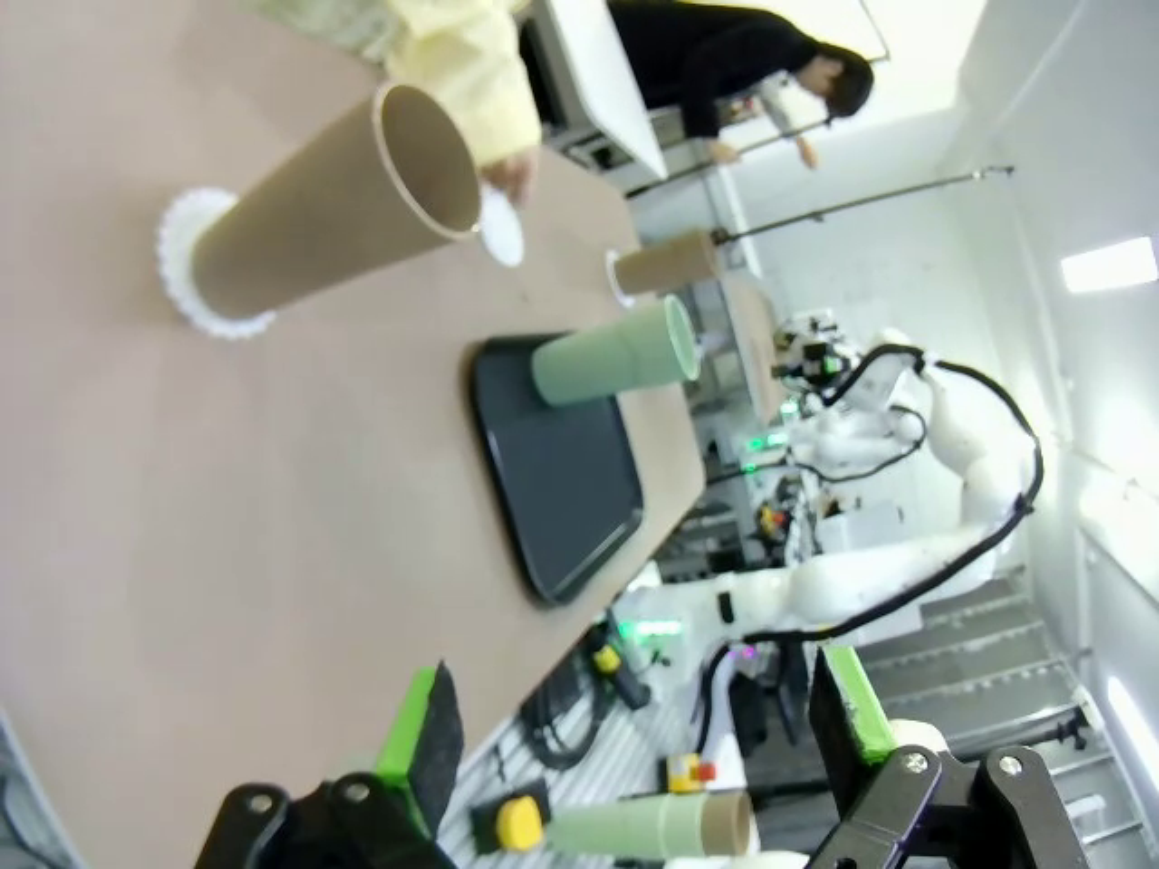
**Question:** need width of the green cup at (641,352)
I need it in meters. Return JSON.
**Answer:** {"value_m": 0.070}

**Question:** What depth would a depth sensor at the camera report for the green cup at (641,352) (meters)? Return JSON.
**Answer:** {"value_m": 0.636}

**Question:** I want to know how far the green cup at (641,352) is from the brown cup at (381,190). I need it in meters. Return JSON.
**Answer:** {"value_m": 0.401}

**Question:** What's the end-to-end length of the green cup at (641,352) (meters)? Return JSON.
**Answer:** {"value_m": 0.173}

